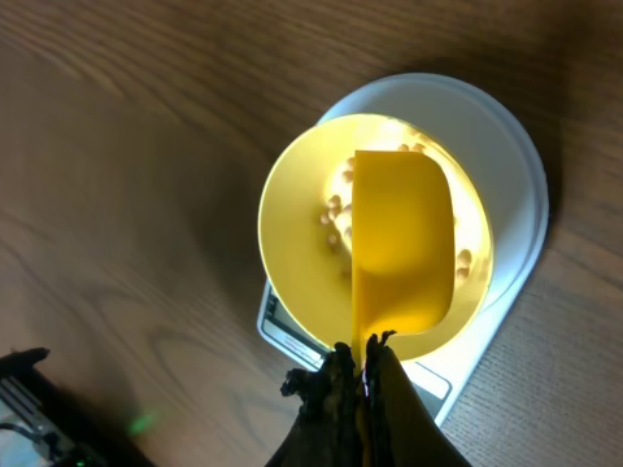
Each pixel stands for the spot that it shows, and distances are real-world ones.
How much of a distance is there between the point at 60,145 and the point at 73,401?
0.309 m

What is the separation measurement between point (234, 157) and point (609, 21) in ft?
0.829

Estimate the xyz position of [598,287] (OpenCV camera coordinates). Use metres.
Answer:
(0.158, 0.030, 0.217)

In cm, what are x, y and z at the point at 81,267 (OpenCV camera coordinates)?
(-24.5, 3.7, 47.1)

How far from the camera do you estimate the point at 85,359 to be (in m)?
0.503

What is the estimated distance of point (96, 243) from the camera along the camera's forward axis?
44.7 centimetres

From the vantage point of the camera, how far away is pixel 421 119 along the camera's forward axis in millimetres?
206

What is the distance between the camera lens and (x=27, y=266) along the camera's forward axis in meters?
0.528

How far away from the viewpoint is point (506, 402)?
0.257 metres

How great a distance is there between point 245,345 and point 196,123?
0.618 ft

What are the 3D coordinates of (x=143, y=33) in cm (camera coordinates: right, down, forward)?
(-13.8, -16.5, 35.7)

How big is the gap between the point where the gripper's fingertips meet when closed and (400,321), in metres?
0.020

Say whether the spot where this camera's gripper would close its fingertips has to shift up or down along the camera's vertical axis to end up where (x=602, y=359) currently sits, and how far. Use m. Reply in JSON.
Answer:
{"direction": "down", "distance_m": 0.037}

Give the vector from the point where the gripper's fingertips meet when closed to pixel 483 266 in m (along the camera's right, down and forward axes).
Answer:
(0.063, -0.021, 0.075)

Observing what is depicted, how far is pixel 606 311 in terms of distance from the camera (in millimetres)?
218

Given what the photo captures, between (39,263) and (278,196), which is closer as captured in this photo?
(278,196)

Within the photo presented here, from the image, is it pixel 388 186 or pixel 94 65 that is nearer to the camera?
pixel 388 186

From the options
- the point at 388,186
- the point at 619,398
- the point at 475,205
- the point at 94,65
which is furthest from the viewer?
the point at 94,65

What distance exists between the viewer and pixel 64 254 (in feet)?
1.580

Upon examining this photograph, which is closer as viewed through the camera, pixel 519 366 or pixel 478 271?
pixel 478 271

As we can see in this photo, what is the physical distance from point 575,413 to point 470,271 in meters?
0.137

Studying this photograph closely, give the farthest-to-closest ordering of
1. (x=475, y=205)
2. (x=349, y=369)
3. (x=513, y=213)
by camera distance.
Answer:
(x=513, y=213) > (x=475, y=205) > (x=349, y=369)

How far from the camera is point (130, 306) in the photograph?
1.438ft

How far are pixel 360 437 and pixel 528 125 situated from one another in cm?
21.4

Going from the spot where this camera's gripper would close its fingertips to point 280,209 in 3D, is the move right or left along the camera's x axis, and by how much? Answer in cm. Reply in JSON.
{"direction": "left", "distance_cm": 2.4}

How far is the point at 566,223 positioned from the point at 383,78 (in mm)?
130

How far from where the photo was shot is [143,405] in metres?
0.462
